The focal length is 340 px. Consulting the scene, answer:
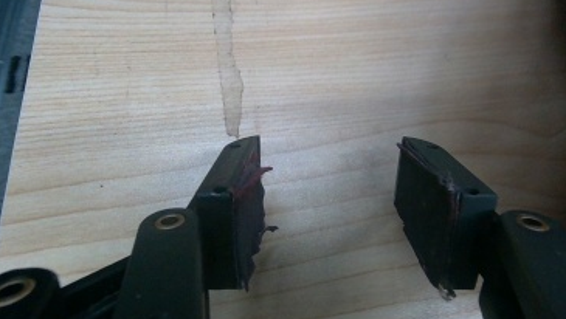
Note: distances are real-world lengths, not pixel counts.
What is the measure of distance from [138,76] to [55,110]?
0.033m

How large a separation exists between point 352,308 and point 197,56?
112mm

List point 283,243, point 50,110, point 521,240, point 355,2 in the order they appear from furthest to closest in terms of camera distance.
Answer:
point 355,2
point 50,110
point 283,243
point 521,240

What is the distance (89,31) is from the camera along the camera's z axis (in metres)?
0.146

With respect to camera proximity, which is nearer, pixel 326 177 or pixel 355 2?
pixel 326 177

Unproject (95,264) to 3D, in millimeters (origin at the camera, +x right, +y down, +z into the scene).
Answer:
(-59, 33, 109)

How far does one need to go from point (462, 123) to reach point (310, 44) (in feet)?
0.229

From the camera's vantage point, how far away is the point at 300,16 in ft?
0.487

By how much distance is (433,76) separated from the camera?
0.136 m

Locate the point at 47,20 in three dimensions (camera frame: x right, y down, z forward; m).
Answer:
(-0.101, -0.060, 0.148)

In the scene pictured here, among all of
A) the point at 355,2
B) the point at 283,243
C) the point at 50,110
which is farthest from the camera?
the point at 355,2

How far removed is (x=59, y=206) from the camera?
0.116 m

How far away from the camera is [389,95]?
0.132 m

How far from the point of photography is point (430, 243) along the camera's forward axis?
0.257ft

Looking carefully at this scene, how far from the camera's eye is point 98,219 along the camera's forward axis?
11.5cm

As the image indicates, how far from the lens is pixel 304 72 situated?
5.39 inches

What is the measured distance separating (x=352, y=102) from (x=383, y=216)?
0.046 m

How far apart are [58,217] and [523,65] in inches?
7.43

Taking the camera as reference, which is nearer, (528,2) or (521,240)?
(521,240)

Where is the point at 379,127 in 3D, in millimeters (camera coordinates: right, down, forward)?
(37, -12, 127)

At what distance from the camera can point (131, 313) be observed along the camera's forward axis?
0.049 metres

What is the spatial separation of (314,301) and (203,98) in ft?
0.275
